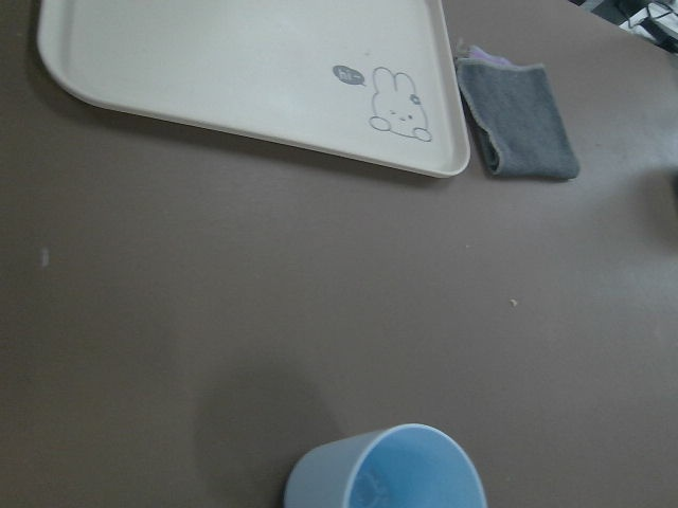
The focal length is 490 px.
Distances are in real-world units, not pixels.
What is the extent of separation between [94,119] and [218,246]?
0.323 ft

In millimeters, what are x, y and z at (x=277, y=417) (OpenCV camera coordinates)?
(-35, 90, 275)

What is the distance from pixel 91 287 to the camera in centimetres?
25.0

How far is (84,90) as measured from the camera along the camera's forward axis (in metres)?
0.269

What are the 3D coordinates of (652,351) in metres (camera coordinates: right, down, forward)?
(0.298, 0.091, 0.469)

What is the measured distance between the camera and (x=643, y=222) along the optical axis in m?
0.533

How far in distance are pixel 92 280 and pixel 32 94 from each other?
0.355 ft

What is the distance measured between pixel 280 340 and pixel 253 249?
57 mm

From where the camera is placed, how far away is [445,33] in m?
0.447

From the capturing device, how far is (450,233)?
1.266 feet

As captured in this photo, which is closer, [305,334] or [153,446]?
[153,446]

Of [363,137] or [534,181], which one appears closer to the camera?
[363,137]

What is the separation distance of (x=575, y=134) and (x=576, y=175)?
6.4cm

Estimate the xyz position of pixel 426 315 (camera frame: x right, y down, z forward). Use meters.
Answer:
(0.062, 0.042, 0.349)

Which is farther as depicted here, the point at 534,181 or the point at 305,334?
the point at 534,181

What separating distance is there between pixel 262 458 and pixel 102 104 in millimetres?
213

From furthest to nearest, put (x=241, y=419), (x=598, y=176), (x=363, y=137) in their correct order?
(x=598, y=176), (x=363, y=137), (x=241, y=419)

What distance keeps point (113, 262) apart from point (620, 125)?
0.569 meters

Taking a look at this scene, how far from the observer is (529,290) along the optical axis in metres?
0.409

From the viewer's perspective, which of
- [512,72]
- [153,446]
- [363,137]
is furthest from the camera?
[512,72]

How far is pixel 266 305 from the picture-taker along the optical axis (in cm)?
29.3

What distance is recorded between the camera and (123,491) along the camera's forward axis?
230 millimetres

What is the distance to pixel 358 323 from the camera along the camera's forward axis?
1.049 ft
